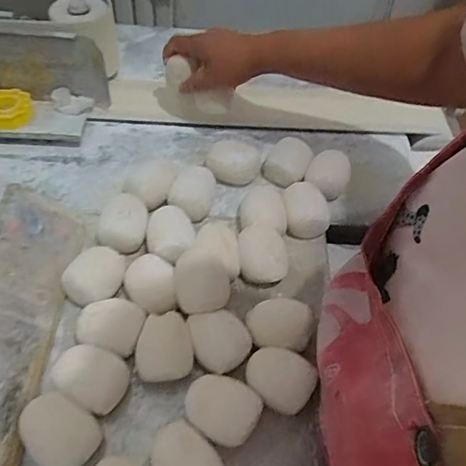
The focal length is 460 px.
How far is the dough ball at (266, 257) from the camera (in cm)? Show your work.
Endpoints: (263, 224), (263, 284)
Physical size ≈ 6.5 cm
Apparent size = 284 - 224 = 60 px
Distance = focal length * physical size / apparent size = 460 * 6.5 / 60 = 49.8 cm
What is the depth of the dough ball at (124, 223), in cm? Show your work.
Endpoints: (122, 192), (122, 253)
Physical size ≈ 6.8 cm
Apparent size = 253 - 192 = 61 px
Distance = focal length * physical size / apparent size = 460 * 6.8 / 61 = 51.3 cm
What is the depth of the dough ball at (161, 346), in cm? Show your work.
Endpoints: (165, 313), (165, 381)
Physical size ≈ 6.6 cm
Apparent size = 381 - 313 = 68 px
Distance = focal length * physical size / apparent size = 460 * 6.6 / 68 = 44.6 cm
